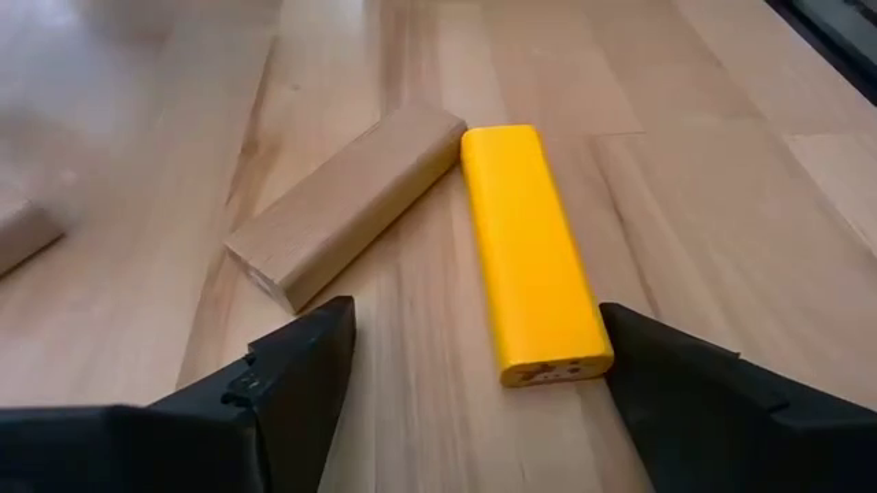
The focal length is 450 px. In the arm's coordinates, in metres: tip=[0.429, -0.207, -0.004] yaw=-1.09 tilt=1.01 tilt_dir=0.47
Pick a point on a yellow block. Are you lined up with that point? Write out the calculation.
Yellow block: pixel (530, 249)
Where the gripper would land if lowered straight down: (483, 328)
Gap right in the picture ≈ 0.010 m
Gap up in the picture ≈ 0.011 m
Picture right, in the arm's axes = (cos(yaw), sin(yaw)) = (cos(-1.09), sin(-1.09)) = (0.462, -0.887)
Picture up, in the arm's axes = (-sin(yaw), cos(yaw)) = (0.887, 0.462)
Move = gap right · picture right + gap up · picture up = 0.010 · (0.462, -0.887) + 0.011 · (0.887, 0.462) = (0.014, -0.004) m
New position = tip + move = (0.429, -0.207) + (0.014, -0.004) = (0.443, -0.211) m
Distance to move = √(0.014² + (-0.004)²) = 0.015 m
Lined up (within 0.02 m)? 0.015 < 0.02, so yes
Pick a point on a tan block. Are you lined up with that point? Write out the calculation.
Tan block: pixel (346, 206)
Where the gripper would land if lowered straight down: (483, 328)
Gap right in the picture ≈ -0.035 m
Gap up in the picture ≈ 0.027 m
Picture right, in the arm's axes = (cos(yaw), sin(yaw)) = (cos(-1.09), sin(-1.09)) = (0.462, -0.887)
Picture up, in the arm's axes = (-sin(yaw), cos(yaw)) = (0.887, 0.462)
Move = gap right · picture right + gap up · picture up = -0.035 · (0.462, -0.887) + 0.027 · (0.887, 0.462) = (0.008, 0.044) m
New position = tip + move = (0.429, -0.207) + (0.008, 0.044) = (0.437, -0.163) m
Distance to move = √(0.008² + 0.044²) = 0.045 m
Lined up (within 0.02 m)? 0.045 ≥ 0.02, so no
